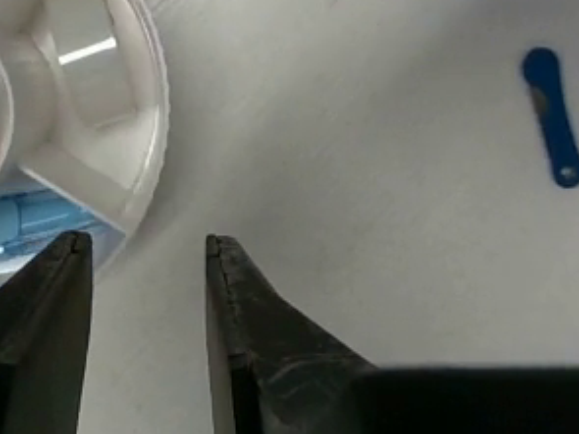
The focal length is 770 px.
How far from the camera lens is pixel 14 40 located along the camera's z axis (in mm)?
246

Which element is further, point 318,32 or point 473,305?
point 473,305

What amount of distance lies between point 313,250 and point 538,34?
0.136 m

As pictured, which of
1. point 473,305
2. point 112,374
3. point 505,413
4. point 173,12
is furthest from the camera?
point 473,305

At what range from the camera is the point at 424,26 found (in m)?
0.339

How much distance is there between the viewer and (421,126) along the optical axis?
34.7 centimetres

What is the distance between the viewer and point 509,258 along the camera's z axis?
367mm

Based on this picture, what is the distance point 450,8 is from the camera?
0.339 meters

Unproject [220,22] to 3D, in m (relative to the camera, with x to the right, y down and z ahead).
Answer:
(-0.029, -0.082, 0.322)

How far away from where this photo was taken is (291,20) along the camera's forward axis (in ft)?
1.075

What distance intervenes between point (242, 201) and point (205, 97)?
0.048 m

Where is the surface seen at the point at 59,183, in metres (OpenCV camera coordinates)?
(-0.071, -0.010, 0.233)

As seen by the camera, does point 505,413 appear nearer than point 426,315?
Yes

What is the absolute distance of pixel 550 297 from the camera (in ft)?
1.228

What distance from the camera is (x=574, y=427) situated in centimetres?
3.6

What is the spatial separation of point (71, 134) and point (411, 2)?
15.5 cm

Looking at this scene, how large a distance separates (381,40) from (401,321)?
126mm

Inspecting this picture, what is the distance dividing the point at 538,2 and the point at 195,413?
0.775ft

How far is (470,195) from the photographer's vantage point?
14.08 inches

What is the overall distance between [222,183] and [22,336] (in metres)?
0.249

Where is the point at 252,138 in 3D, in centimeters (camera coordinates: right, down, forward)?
(-1.7, -3.4, 33.5)

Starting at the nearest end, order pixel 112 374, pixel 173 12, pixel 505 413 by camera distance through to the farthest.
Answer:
pixel 505 413, pixel 173 12, pixel 112 374

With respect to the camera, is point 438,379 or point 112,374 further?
point 112,374
